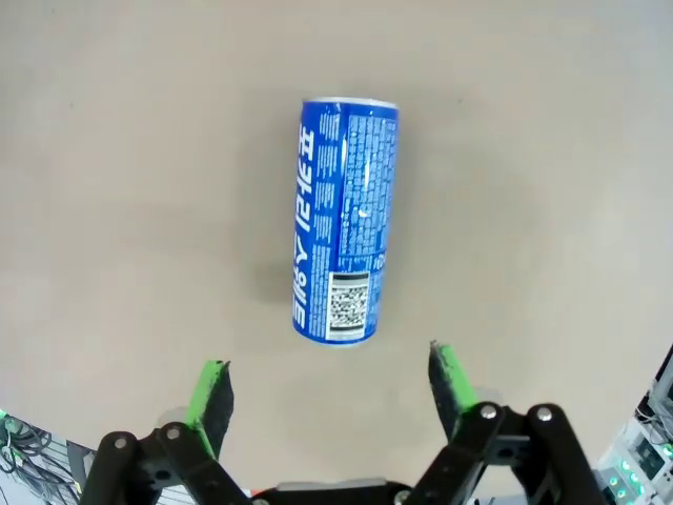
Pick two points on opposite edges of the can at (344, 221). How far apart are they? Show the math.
Actual size: about 5.1 cm
Edges: (294, 219), (390, 224)
Size in pixels = sqrt((390 - 294)^2 + (224 - 219)^2) = 96 px
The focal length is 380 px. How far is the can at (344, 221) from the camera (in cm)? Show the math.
Depth = focal length * actual size / size in pixels = 380 * 5.1 / 96 = 20.2 cm
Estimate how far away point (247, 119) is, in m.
0.215
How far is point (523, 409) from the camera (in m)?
0.306
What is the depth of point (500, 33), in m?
0.198
